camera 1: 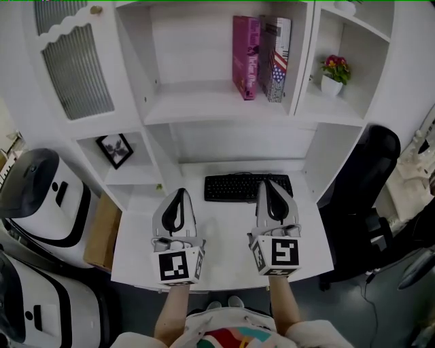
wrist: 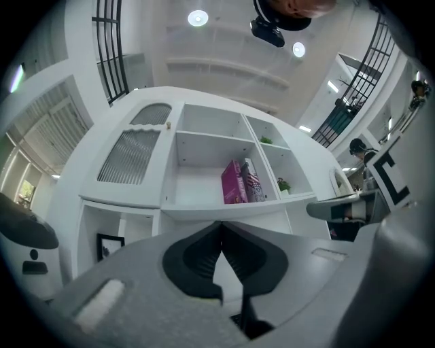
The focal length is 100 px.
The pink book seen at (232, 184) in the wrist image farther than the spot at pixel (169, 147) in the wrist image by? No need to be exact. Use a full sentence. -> Along the viewing axis, the pink book seen at (232, 184) in the wrist image lies beyond the spot at pixel (169, 147) in the wrist image by 15 centimeters.
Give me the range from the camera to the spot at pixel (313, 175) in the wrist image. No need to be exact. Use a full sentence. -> The estimated depth of the spot at pixel (313, 175) in the wrist image from the camera is 86 centimeters.
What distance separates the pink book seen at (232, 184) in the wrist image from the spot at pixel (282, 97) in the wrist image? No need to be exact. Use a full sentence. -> The distance from the pink book seen at (232, 184) in the wrist image to the spot at pixel (282, 97) in the wrist image is 528 centimeters.
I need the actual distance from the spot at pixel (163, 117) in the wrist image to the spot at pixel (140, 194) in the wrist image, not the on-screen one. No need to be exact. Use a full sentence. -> The segment joining the spot at pixel (163, 117) in the wrist image and the spot at pixel (140, 194) in the wrist image has a length of 40 centimeters.
